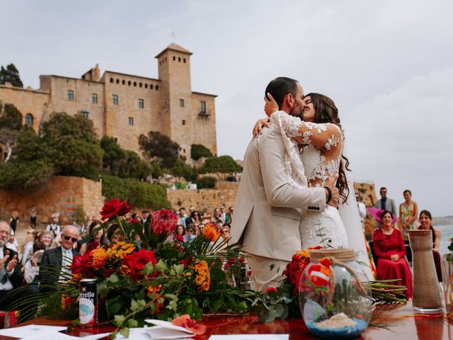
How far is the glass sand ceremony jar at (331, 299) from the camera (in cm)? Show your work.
Opposite edges: (335, 249), (335, 339)
Physical size ≈ 25.3 cm
Size in pixels = 339 - 249 = 90 px
Focal length ≈ 440 px
Distance from the camera = focal length * physical size / size in pixels = 440 * 25.3 / 90 = 123.7 cm
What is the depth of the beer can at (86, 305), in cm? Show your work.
Opposite edges: (88, 278), (88, 326)
Physical size ≈ 16.1 cm
Size in pixels = 326 - 278 = 48 px
Distance from the camera = focal length * physical size / size in pixels = 440 * 16.1 / 48 = 147.6 cm
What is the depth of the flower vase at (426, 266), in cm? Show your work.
Opposite edges: (424, 230), (427, 311)
Physical size ≈ 29.0 cm
Size in pixels = sqrt((427 - 424)^2 + (311 - 230)^2) = 81 px
Distance from the camera = focal length * physical size / size in pixels = 440 * 29.0 / 81 = 157.5 cm
